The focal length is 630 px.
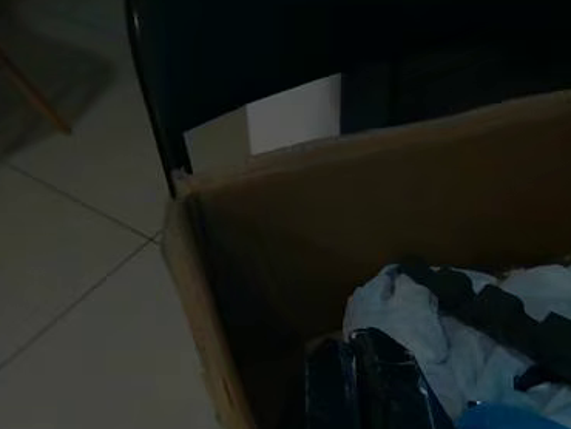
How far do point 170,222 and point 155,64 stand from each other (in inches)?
5.85

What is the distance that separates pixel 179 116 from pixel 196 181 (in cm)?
10.2

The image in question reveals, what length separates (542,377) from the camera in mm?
330

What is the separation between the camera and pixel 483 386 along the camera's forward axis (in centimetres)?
34.9

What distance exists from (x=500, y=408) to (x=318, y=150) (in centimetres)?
18.9

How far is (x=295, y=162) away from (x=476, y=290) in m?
0.14

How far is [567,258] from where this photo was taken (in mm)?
536

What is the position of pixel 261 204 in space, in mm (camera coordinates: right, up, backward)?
(-15, 6, -404)

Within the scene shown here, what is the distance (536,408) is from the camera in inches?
12.49

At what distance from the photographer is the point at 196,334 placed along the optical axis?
30.4cm

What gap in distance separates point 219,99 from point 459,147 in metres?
0.18

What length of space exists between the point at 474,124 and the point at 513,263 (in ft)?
0.50

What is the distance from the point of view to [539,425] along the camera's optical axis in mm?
291

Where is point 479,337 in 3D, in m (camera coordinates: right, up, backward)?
(0.117, -0.074, -0.370)

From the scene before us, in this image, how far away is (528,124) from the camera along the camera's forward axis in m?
0.43

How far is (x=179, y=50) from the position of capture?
463 mm

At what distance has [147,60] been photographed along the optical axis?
0.46 meters

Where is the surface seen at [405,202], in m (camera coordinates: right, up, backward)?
(0.084, 0.008, -0.442)
